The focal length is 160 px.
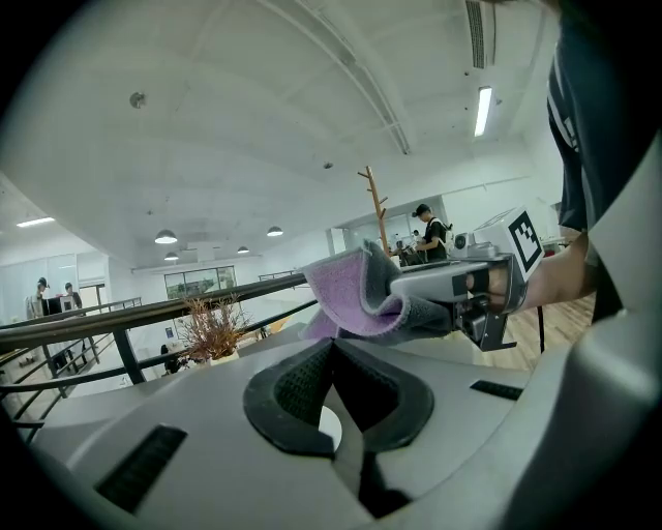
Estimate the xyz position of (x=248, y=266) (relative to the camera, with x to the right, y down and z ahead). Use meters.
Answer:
(-3.918, 0.220, 6.964)

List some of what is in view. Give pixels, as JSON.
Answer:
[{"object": "plate", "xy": [329, 424]}]

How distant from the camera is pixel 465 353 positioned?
31.8 cm

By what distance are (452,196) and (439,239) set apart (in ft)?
6.94

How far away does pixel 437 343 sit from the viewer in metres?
0.42

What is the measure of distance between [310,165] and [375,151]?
170.0 cm

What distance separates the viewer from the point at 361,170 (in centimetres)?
404.1

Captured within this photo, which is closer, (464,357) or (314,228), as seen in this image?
(464,357)

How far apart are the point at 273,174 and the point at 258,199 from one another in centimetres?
134.2

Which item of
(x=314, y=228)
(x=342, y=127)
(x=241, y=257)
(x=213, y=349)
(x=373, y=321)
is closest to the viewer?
(x=373, y=321)

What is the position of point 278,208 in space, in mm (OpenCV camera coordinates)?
(-2003, -2053, 5676)

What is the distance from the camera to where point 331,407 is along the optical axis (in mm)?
271

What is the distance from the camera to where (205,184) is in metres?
3.16

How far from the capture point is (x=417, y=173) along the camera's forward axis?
325.4 cm

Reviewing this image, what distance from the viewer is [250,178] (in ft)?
11.88

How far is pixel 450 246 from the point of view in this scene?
1811 millimetres

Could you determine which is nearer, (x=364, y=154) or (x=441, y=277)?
(x=441, y=277)

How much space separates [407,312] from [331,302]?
0.199ft
